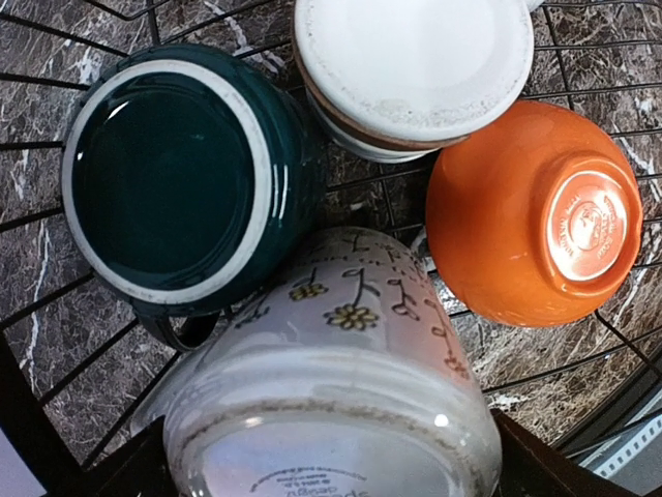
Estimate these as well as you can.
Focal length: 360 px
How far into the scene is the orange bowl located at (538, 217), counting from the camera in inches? 4.3
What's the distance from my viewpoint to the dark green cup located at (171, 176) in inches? 3.5
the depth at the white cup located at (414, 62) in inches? 3.0
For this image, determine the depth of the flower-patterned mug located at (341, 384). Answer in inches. 2.3
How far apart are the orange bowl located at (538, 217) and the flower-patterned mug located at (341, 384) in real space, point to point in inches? 3.8
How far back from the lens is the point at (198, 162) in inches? 3.4
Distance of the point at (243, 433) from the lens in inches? 2.4
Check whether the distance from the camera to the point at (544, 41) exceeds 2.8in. Yep.
